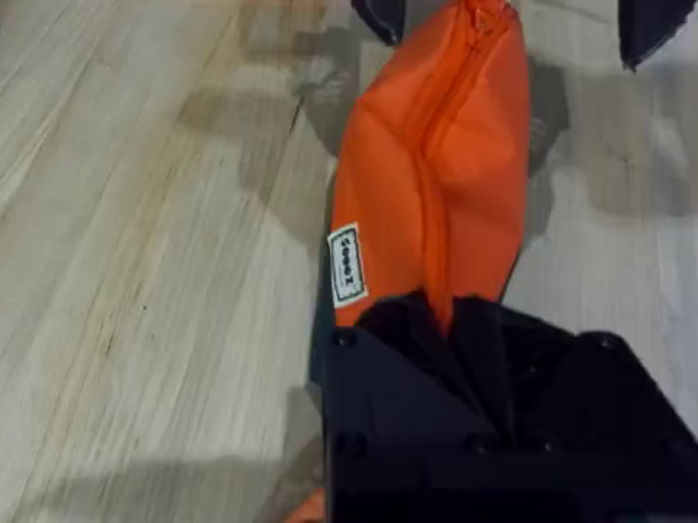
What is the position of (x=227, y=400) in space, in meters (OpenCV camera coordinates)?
(-0.058, 0.067, 0.251)

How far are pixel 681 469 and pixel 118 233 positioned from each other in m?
0.265

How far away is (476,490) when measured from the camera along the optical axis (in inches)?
3.56

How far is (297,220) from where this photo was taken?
29.8 centimetres

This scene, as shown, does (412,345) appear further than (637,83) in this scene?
No

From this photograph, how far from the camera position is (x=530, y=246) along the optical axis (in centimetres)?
31.2

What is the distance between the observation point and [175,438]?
240 millimetres

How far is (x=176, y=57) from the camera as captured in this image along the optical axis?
338 mm

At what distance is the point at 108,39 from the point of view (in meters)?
0.338

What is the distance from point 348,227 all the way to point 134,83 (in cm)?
18.9

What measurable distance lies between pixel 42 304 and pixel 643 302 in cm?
32.1

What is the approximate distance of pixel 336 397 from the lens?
0.118m

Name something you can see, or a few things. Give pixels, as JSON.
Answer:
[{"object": "fabric", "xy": [442, 313]}]

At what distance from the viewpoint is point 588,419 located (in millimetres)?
112

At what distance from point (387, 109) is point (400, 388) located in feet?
0.474

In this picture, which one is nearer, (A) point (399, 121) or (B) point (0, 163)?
(A) point (399, 121)

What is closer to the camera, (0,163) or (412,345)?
(412,345)

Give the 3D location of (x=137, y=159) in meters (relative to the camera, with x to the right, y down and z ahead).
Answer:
(-0.123, -0.060, 0.302)
